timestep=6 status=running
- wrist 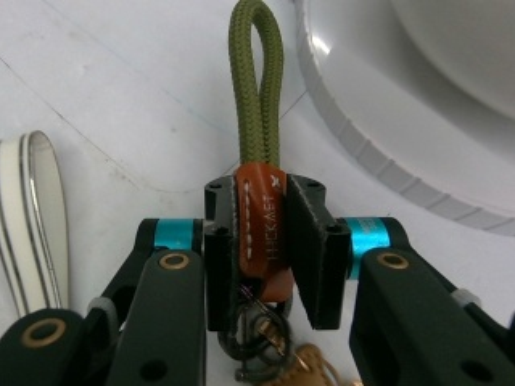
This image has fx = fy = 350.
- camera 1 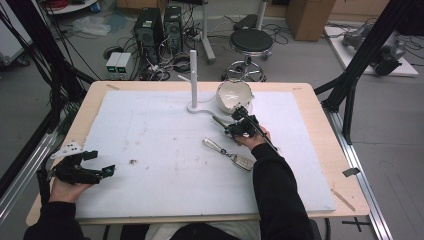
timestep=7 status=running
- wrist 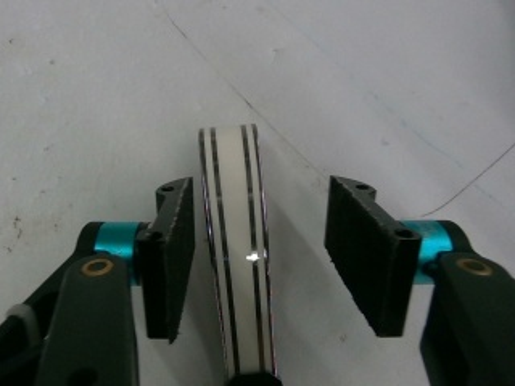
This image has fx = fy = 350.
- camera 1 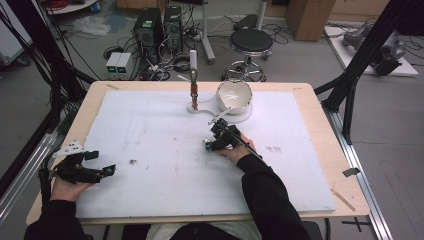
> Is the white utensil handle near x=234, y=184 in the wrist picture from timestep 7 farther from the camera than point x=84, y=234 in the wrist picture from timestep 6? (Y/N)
N.
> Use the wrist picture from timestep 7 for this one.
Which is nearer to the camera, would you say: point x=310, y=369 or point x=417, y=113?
Point x=310, y=369.
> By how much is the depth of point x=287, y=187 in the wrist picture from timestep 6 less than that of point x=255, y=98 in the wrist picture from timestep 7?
1.1 inches.
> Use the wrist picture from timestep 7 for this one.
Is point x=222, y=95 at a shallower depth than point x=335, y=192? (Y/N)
N.
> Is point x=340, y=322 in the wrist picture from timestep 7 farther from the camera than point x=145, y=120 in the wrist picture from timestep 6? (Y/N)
N.
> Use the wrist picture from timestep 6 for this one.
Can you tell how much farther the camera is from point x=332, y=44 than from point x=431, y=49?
1.2 inches.
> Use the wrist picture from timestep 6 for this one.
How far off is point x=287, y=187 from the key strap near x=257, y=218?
0.5 inches.
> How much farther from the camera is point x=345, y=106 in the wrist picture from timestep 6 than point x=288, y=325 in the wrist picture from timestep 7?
0.8 inches.
